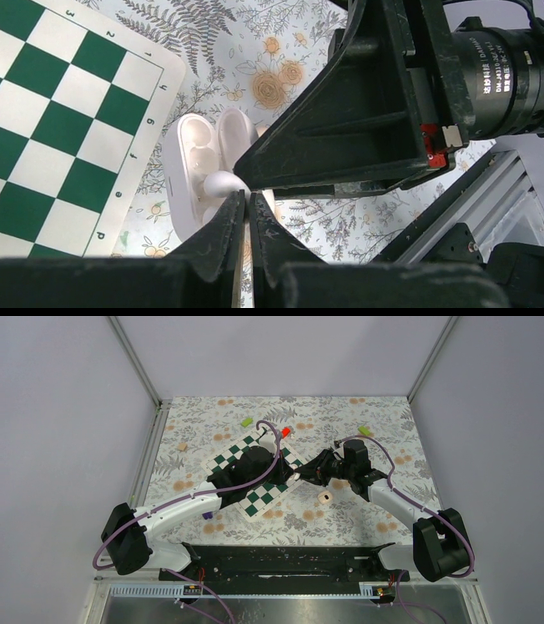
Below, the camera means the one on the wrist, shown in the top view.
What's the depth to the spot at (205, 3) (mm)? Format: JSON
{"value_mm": 384}
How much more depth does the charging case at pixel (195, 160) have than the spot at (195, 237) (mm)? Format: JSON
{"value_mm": 78}
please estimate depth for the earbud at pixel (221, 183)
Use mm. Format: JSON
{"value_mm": 156}
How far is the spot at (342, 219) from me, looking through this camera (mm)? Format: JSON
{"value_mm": 426}
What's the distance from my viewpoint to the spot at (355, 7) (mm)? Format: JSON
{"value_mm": 171}
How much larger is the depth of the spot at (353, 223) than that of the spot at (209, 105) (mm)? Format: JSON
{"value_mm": 68}
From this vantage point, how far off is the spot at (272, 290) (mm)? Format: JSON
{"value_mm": 43}
